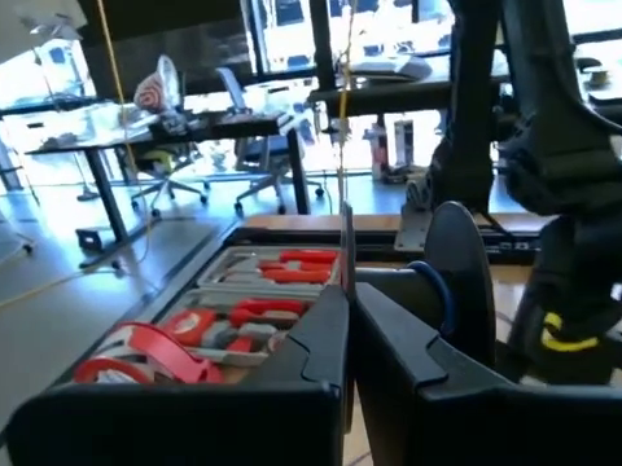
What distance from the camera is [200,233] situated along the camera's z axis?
10.275ft

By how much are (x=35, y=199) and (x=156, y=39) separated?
7.310 ft

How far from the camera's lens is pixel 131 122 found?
2529 mm

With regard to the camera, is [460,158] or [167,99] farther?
[167,99]

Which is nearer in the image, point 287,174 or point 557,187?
point 557,187

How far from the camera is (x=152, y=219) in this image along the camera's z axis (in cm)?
343.1

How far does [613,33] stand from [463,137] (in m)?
3.415

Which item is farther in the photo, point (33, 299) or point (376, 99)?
point (33, 299)

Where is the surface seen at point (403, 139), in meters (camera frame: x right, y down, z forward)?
(0.773, -0.787, 3.535)

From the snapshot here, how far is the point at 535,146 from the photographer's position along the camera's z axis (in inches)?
13.66

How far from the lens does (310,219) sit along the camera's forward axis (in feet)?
2.744

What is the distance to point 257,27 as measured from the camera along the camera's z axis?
3304 mm

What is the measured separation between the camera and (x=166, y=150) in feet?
11.761

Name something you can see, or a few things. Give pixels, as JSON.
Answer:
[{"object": "small black round disc", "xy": [454, 280]}]

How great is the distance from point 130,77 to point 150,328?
3.885 metres

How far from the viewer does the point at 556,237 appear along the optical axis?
33.1 cm

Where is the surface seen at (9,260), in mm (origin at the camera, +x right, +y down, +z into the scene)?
(-2282, 211, 3094)

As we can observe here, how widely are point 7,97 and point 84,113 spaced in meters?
2.298
